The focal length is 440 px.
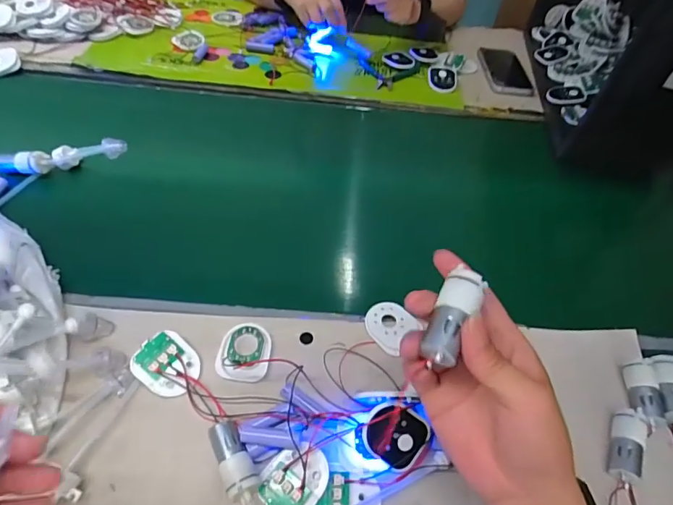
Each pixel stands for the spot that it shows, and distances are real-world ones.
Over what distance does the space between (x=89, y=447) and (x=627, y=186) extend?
2.676 feet

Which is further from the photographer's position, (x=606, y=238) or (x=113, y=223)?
(x=606, y=238)

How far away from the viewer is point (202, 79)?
29.58 inches

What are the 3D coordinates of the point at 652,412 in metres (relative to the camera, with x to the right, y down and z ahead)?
(0.290, 0.147, 0.406)

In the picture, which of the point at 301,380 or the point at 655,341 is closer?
the point at 301,380

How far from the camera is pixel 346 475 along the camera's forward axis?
1.201ft

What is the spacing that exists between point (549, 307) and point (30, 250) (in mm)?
794

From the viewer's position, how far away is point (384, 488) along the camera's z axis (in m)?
0.365

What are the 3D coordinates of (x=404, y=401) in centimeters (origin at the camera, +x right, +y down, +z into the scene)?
(5.7, 12.5, 37.2)

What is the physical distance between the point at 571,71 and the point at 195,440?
2.866 feet

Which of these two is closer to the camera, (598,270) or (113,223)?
(113,223)

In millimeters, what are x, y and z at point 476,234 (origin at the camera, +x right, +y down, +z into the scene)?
(275, -35, 870)

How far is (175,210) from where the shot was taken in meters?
0.692

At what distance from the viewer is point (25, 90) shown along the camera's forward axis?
2.382ft

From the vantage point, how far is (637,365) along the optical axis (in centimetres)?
43.2

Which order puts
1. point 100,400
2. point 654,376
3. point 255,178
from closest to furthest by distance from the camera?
point 100,400, point 654,376, point 255,178

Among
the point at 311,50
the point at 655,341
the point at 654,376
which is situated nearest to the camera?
the point at 654,376

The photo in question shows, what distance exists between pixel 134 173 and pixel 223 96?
191mm

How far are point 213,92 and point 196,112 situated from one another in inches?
1.79

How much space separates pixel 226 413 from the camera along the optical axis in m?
0.396

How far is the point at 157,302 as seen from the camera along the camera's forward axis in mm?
468

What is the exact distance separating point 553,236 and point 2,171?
85.4 centimetres

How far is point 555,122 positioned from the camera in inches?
28.63
